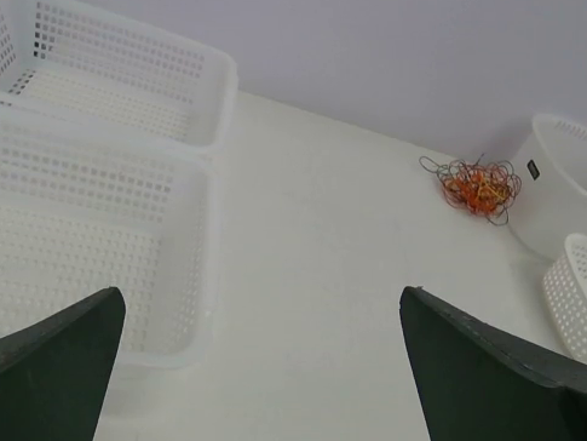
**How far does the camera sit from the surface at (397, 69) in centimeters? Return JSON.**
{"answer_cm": 87.7}

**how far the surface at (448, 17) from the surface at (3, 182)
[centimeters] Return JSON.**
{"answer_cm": 71.7}

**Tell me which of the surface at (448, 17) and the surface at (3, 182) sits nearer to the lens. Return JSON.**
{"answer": "surface at (3, 182)"}

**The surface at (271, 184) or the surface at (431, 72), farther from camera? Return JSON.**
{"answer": "surface at (431, 72)"}

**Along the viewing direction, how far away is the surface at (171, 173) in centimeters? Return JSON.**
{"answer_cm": 53.9}

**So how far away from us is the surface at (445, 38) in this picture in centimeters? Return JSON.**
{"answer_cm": 83.9}

